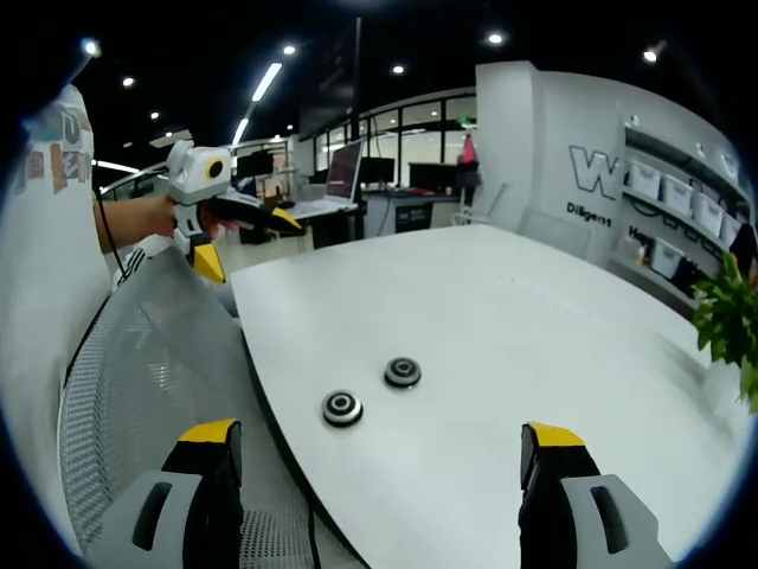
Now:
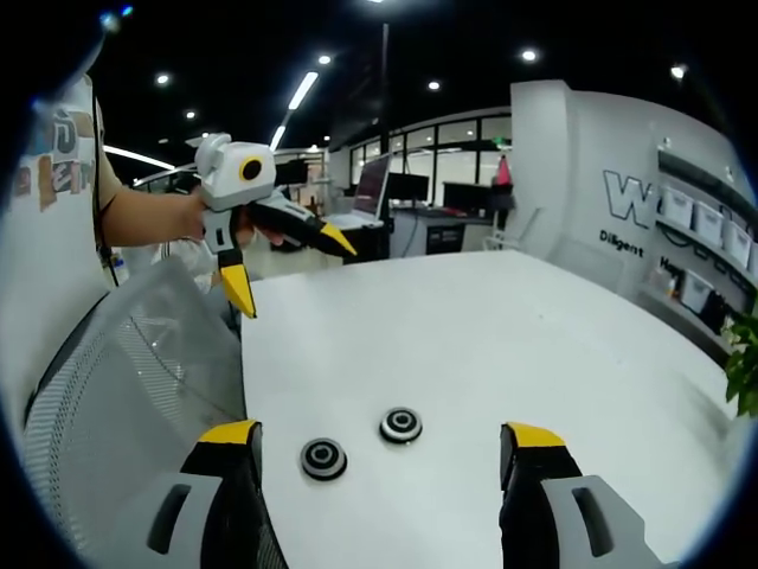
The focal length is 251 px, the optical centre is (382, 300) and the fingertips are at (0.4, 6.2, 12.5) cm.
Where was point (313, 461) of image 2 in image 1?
[333, 410]
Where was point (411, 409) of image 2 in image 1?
[410, 358]
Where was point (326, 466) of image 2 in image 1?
[345, 413]
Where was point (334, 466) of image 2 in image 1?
[353, 412]
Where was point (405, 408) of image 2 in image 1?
[405, 358]
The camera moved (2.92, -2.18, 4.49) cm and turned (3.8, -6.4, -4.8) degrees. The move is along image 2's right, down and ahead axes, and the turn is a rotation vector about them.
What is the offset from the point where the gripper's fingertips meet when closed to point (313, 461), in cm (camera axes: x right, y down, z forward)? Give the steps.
In image 1: (333, 410)
Lens distortion: too large to triangulate
Depth by eye ≈ 18.7 cm
Right of the camera ≈ -6.3 cm
Down from the camera ≈ 14.6 cm
From the fingertips = (right, down, depth) - fingertips = (-6.3, 14.6, 18.7) - (0.4, 6.2, 12.5) = (-6.7, 8.4, 6.2) cm
Is that point where the fingertips would close? no
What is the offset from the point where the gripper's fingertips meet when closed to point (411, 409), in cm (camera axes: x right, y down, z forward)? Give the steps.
In image 1: (410, 358)
Lens distortion: too large to triangulate
Depth by eye ≈ 25.1 cm
Right of the camera ≈ 3.1 cm
Down from the camera ≈ 11.8 cm
From the fingertips = (right, down, depth) - fingertips = (3.1, 11.8, 25.1) - (0.4, 6.2, 12.5) = (2.7, 5.6, 12.6) cm
Is that point where the fingertips would close? no
